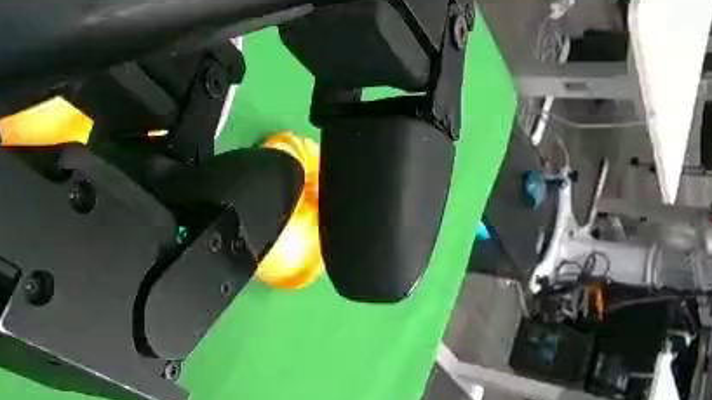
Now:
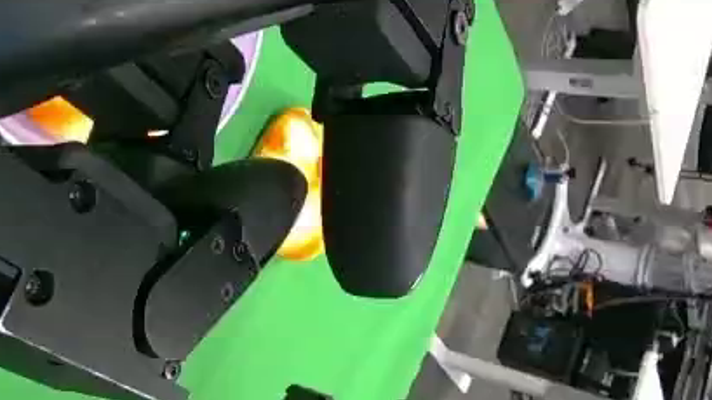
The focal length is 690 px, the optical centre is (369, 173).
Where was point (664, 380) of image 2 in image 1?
[679, 380]
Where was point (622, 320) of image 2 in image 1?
[633, 322]
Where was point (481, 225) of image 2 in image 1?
[482, 233]
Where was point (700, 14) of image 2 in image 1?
[692, 11]
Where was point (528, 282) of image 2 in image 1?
[536, 288]
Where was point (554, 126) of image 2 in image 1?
[553, 131]
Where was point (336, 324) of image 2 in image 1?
[337, 348]
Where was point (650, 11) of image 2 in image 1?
[640, 11]
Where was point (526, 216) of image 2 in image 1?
[529, 222]
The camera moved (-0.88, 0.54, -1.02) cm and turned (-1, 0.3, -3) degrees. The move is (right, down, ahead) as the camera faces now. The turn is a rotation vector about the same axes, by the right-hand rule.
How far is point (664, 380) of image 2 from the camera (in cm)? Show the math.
Match in image 1: (679, 380)
Lens distortion: small
Corrected for the turn = (679, 380) rotated by (1, -0.3, 3) degrees = (662, 382)
Shift in x = 662 - 664 = -2 px, too small to triangulate
Depth by eye: about 297.8 cm
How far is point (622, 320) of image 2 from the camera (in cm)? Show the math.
Match in image 1: (633, 322)
Lens distortion: small
Corrected for the turn = (633, 322) rotated by (1, -0.3, 3) degrees = (620, 323)
Shift in y = 323 - 320 = 3 px, too small to triangulate
Depth by eye: about 272.5 cm
